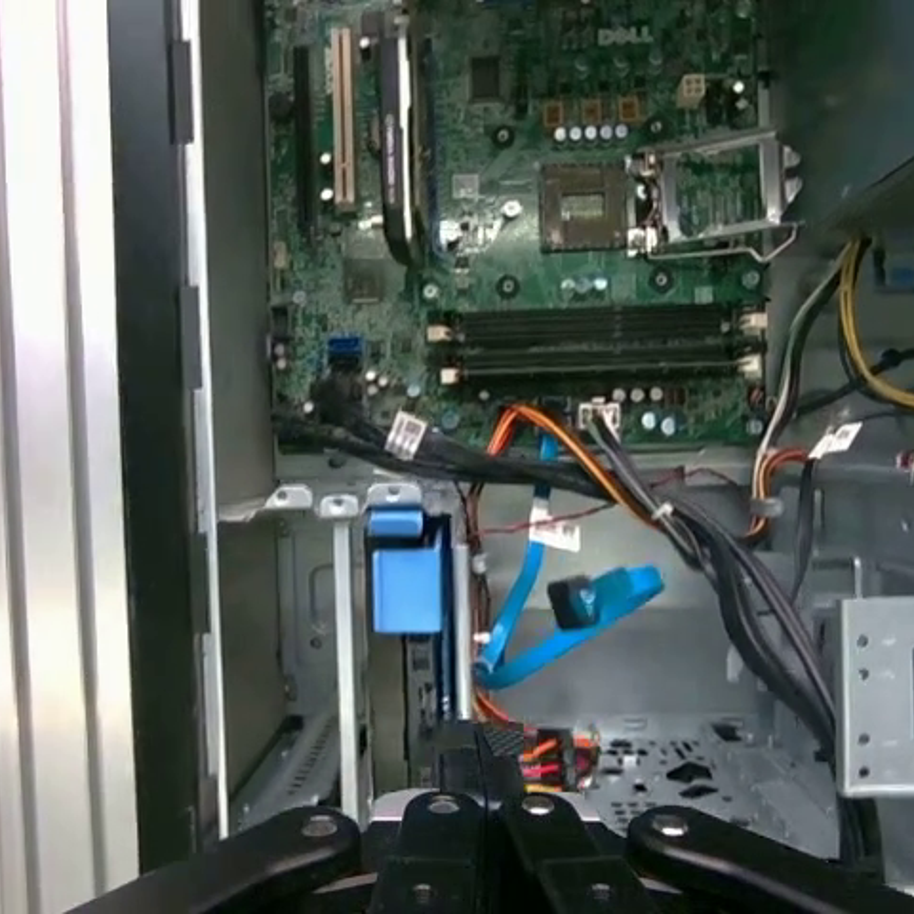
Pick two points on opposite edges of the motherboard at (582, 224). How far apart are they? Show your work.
Real size ≈ 24.2 cm
Edge pixels: (271, 224), (775, 224)
Size in pixels = 775 − 271 = 504 px
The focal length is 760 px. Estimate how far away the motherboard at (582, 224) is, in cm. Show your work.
Depth = focal length × real size / size in pixels = 760 × 24.2 / 504 = 36.5 cm
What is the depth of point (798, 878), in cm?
9.9
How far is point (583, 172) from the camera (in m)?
0.372
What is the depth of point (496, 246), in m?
0.377
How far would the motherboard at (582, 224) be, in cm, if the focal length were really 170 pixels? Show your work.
Depth = focal length × real size / size in pixels = 170 × 24.2 / 504 = 8.2 cm
